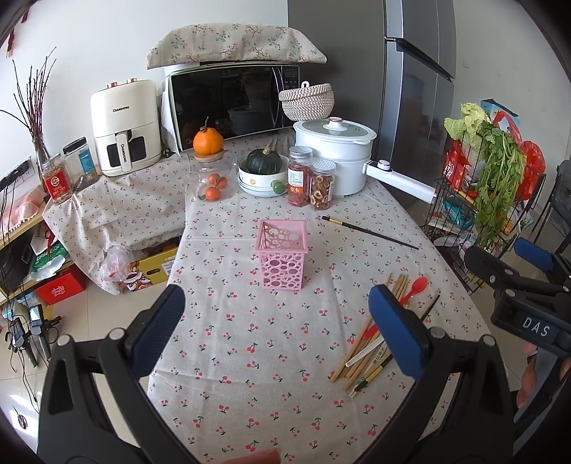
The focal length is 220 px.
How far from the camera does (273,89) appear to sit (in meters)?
0.645

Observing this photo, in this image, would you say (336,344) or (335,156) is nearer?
(336,344)

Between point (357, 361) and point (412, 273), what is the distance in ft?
0.741

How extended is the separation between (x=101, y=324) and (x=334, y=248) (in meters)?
0.857

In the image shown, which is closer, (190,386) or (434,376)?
(434,376)

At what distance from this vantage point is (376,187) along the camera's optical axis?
2.097 ft

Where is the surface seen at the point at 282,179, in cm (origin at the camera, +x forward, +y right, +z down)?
(56.1, 1.7, -11.6)

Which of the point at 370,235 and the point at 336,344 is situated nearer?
the point at 336,344

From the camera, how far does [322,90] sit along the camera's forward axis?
1.736 feet

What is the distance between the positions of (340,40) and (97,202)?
104.2cm

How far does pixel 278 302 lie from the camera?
0.352m

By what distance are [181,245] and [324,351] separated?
36.2cm

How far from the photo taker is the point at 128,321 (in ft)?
1.976

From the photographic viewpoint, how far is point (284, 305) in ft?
1.137

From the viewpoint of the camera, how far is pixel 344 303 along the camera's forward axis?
1.127ft

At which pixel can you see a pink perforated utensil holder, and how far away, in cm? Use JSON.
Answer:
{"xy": [282, 255], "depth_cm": 32.0}

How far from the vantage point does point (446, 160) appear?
47.2cm

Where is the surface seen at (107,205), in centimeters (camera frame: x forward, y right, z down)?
(54.0, -53.0, -6.1)
